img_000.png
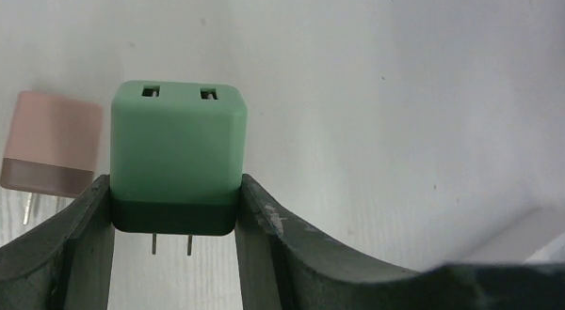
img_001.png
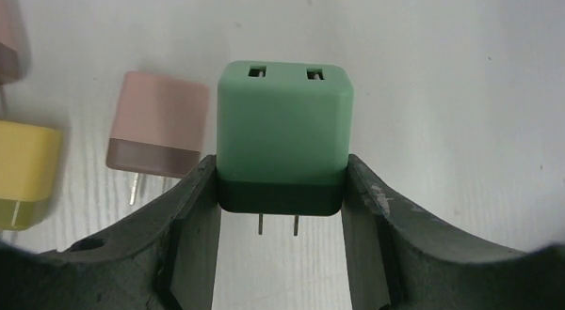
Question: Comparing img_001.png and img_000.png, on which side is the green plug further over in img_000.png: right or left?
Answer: Left

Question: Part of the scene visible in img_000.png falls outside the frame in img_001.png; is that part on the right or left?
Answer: Right

